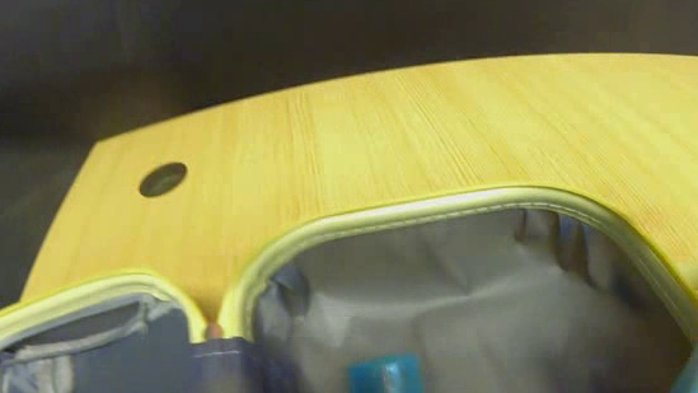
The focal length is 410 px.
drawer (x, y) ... Drawer not found.
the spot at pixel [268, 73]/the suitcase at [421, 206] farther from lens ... The spot at pixel [268, 73].
